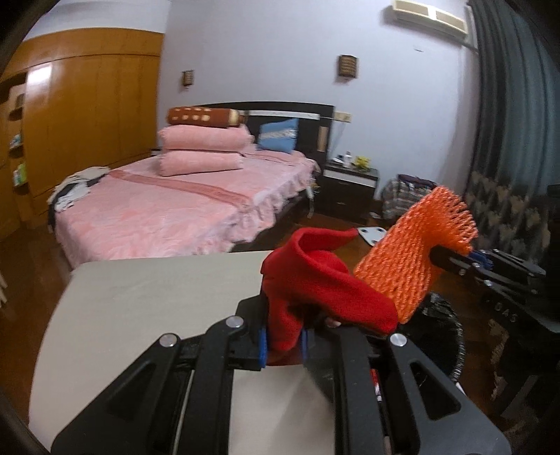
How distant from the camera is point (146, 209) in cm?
83.4

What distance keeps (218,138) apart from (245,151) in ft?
2.367

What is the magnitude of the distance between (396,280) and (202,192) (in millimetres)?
1057

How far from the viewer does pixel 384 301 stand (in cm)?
7.8

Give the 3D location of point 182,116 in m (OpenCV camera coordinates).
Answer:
(-0.648, -0.750, 1.165)

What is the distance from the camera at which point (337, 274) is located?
7.5 cm

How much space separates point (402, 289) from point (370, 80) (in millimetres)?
2231

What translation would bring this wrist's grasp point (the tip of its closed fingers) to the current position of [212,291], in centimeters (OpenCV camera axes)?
(-14.5, 9.5, 29.6)

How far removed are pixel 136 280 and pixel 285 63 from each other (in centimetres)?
240.8

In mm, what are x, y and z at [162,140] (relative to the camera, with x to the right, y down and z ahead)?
(-788, -591, 1182)

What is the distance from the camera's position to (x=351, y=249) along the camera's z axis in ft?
4.981

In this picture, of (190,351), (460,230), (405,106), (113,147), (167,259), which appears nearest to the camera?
(190,351)

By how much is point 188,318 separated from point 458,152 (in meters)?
2.421

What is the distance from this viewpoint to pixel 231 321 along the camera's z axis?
0.075 meters

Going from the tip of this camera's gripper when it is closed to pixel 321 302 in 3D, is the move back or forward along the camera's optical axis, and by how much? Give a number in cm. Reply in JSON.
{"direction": "back", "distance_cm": 5.6}

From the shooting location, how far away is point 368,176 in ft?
5.496

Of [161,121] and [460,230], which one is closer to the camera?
[460,230]

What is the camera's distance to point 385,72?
1493 mm

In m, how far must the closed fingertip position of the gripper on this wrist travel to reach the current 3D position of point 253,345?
0.063

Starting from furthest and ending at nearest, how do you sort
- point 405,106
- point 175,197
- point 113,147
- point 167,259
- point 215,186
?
point 113,147 > point 405,106 > point 215,186 > point 175,197 > point 167,259

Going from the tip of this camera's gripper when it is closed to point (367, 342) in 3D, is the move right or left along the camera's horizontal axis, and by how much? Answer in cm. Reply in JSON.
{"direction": "right", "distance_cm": 3.2}

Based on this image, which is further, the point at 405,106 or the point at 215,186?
the point at 405,106

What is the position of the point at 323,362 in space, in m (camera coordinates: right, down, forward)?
(0.015, 0.046, 0.063)

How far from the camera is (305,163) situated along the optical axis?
1.842 metres

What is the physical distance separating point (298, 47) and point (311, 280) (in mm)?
2541

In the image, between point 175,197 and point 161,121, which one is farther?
point 161,121

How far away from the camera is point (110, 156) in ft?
7.412
